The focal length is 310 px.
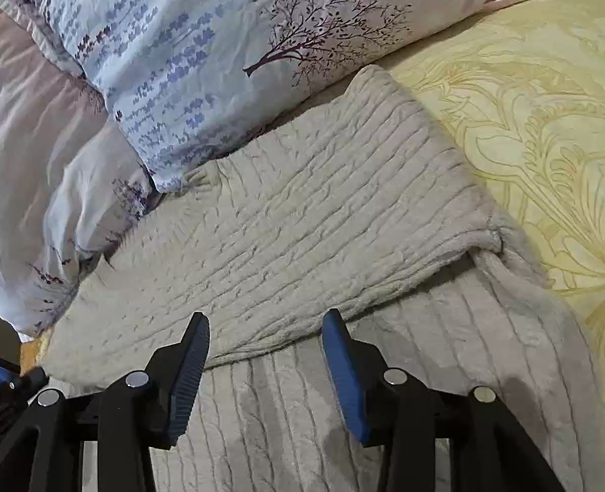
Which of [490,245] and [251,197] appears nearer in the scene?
[490,245]

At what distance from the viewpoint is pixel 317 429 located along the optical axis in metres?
0.118

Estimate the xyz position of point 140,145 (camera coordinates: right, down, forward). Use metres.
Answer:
(-0.145, -0.091, 0.244)

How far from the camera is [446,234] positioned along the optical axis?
11.2cm

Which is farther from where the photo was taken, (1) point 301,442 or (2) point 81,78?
(2) point 81,78

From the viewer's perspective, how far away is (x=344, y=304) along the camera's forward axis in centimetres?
13.5

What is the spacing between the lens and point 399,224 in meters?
0.131

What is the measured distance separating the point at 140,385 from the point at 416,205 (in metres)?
0.122

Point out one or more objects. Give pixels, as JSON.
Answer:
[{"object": "yellow bedspread", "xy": [569, 125]}]

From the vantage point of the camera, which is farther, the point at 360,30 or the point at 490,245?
the point at 360,30

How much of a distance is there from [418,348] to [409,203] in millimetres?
61

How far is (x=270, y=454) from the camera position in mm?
122

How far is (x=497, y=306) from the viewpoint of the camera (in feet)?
0.333

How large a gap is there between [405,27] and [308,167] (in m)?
0.137

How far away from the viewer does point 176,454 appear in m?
0.146

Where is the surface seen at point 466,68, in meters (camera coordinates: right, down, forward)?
(0.117, -0.119, 0.166)

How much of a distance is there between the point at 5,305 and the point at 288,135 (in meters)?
0.509

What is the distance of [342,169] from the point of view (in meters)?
0.170
